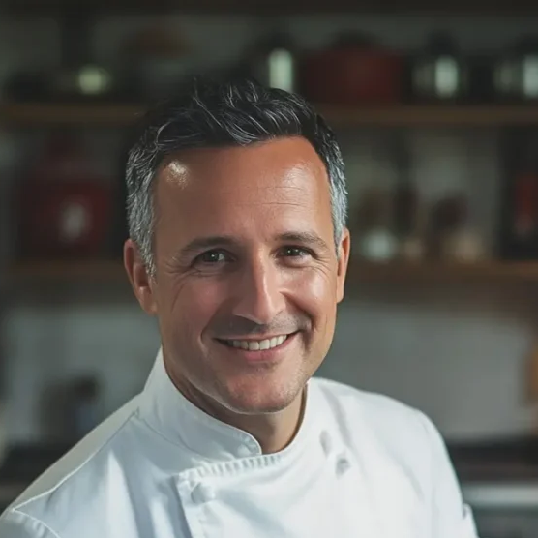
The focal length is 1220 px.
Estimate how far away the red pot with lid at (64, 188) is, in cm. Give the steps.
Opposite edges: (64, 134), (64, 258)
Physical size ≈ 38.5 cm
Size in the image = 258 − 134 = 124 px
Distance from the camera = focal length × physical size / size in the image = 1220 × 38.5 / 124 = 378.8 cm
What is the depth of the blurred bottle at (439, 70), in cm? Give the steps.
Opposite edges: (440, 32), (439, 100)
Physical size ≈ 20.5 cm
Size in the image = √((440 − 439)² + (100 − 32)²) = 68 px
Distance from the camera = focal length × physical size / size in the image = 1220 × 20.5 / 68 = 367.8 cm
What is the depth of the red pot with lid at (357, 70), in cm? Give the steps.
Opposite edges: (299, 69), (403, 69)
Physical size ≈ 31.3 cm
Size in the image = 403 − 299 = 104 px
Distance from the camera = focal length × physical size / size in the image = 1220 × 31.3 / 104 = 367.2 cm
